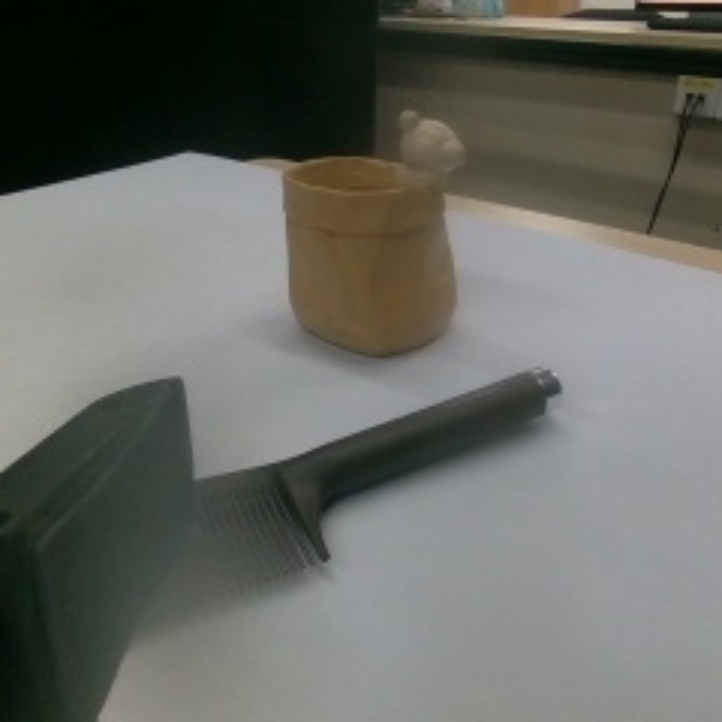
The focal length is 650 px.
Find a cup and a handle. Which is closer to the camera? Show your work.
Cup: pixel (371, 251), depth ≈ 28.3 cm
Handle: pixel (455, 425), depth ≈ 23.9 cm
Compare the depths: 23.9 < 28.3
Closer to the camera: handle
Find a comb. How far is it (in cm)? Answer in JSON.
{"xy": [263, 503], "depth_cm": 20.6}
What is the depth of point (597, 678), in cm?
16.8
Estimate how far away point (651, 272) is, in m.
0.406
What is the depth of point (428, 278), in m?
0.303
